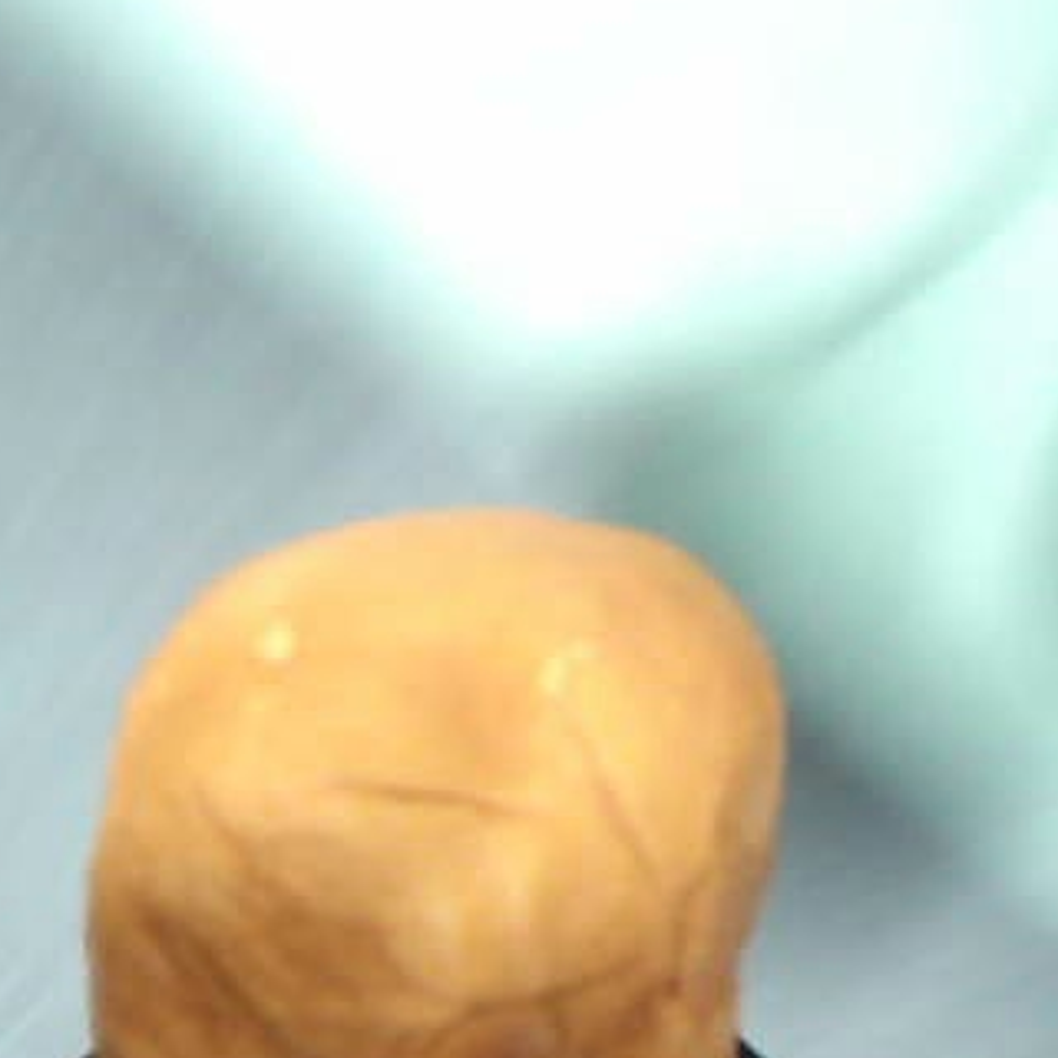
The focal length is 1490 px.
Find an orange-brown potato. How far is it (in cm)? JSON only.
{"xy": [441, 834], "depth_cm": 8.1}
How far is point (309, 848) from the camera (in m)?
0.081
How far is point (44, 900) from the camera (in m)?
0.231
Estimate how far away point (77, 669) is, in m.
0.225
